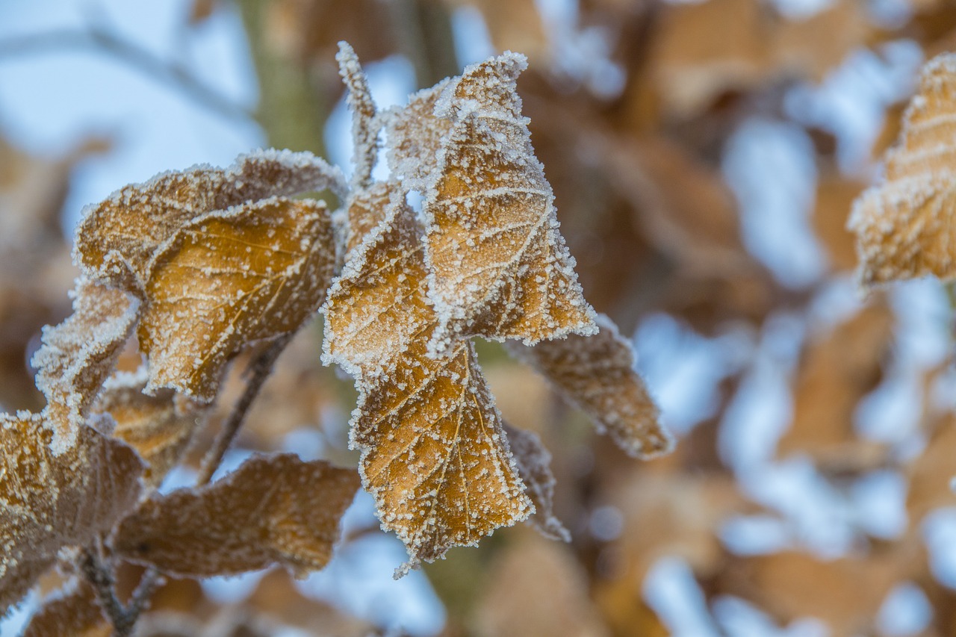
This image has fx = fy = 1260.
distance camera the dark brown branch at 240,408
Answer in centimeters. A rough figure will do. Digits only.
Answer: 21
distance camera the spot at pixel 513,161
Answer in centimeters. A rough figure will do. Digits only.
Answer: 18
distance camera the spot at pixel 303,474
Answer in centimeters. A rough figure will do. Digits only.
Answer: 21
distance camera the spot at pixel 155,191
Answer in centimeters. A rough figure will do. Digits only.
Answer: 19
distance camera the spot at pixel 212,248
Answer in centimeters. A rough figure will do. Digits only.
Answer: 19
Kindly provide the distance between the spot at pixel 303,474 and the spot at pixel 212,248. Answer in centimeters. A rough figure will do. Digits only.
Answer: 4
